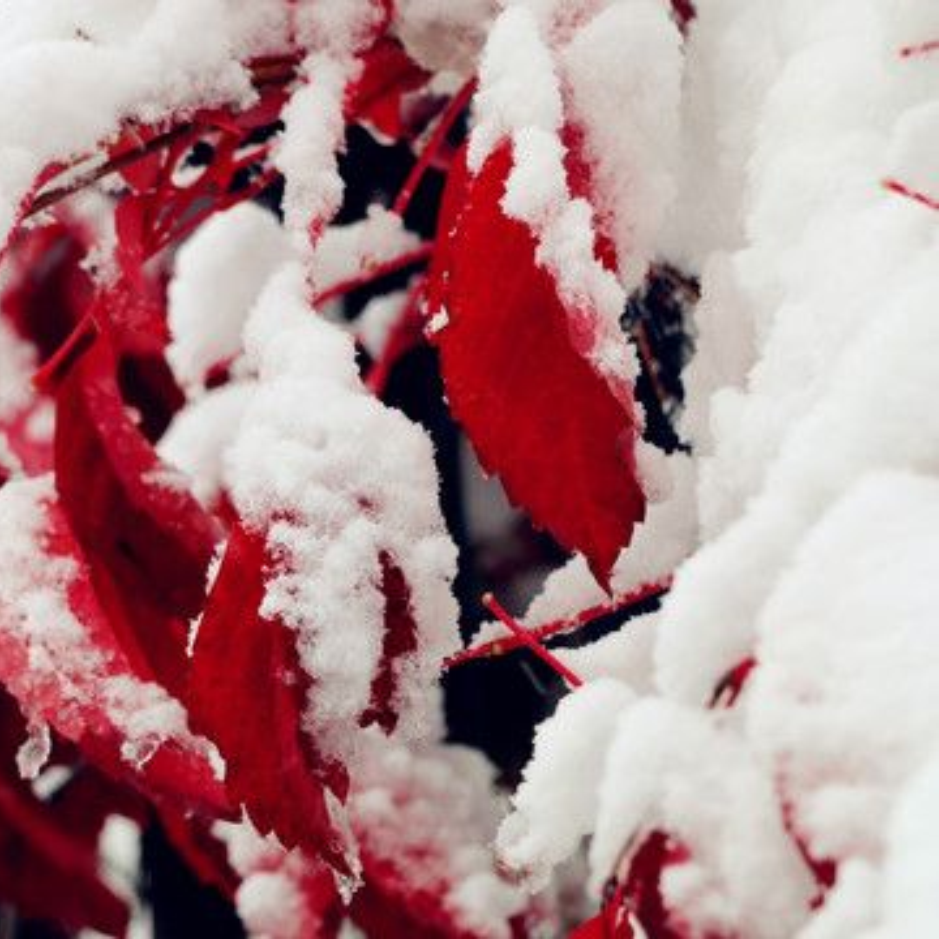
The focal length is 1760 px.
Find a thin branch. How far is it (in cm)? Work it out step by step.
Location: (562, 624)
Edges: (444, 666), (671, 580)
Size in pixels = sqrt((671 - 444)^2 + (666 - 580)^2) = 243 px
Physical size: about 4.7 cm
Depth = focal length * physical size / size in pixels = 1760 * 4.7 / 243 = 34.0 cm
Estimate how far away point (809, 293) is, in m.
0.289
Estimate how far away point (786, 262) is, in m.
0.299
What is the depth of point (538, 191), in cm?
29.6
